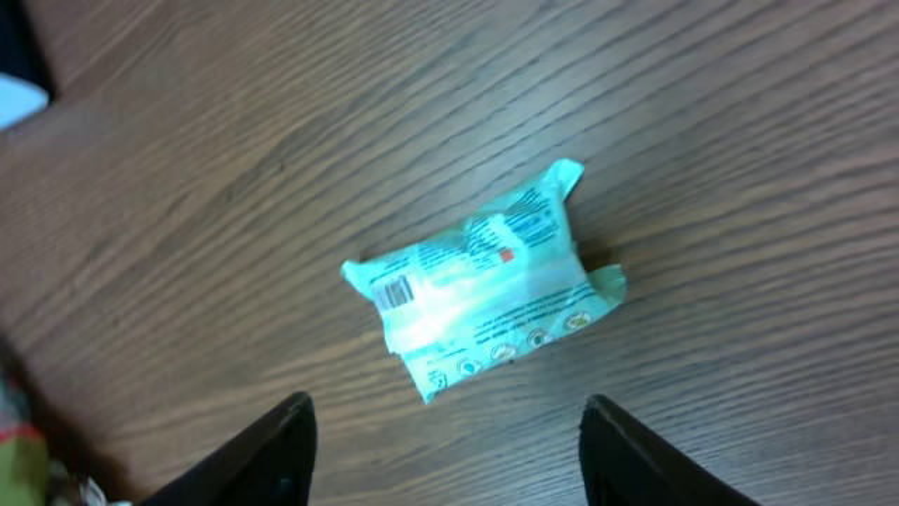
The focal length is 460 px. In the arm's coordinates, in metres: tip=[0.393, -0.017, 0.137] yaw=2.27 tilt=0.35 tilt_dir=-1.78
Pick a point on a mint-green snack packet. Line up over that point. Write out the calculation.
Mint-green snack packet: at (482, 293)
Going straight down, the gripper lands at: (501, 292)
Offset right in the picture ≈ -0.008 m
Offset up in the picture ≈ -0.001 m
Picture right, in the arm's axes = (cos(yaw), sin(yaw)) = (cos(2.27), sin(2.27)) = (-0.644, 0.765)
Picture up, in the arm's axes = (-sin(yaw), cos(yaw)) = (-0.765, -0.644)
Move = offset right * picture right + offset up * picture up = -0.008 * (-0.644, 0.765) + (-0.001) * (-0.765, -0.644) = (0.006, -0.005) m
Target = tip + move = (0.393, -0.017) + (0.006, -0.005) = (0.399, -0.022) m
Length of the move = sqrt(0.006^2 + (-0.005)^2) = 0.008 m
Lined up before the move (within 0.02 m)? 0.008 < 0.02, so yes
